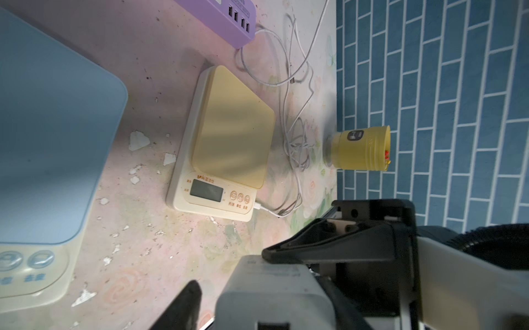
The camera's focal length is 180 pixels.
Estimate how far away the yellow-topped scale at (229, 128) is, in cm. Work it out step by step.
Real size ≈ 17.0 cm
Edges: (207, 215), (243, 84)
Size in the image = √((243 - 207)² + (215 - 84)²) = 136 px
Depth = focal length × real size / size in the image = 180 × 17.0 / 136 = 22.5 cm
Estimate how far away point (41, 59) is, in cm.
12.3
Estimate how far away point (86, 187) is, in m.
0.14
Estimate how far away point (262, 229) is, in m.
0.36
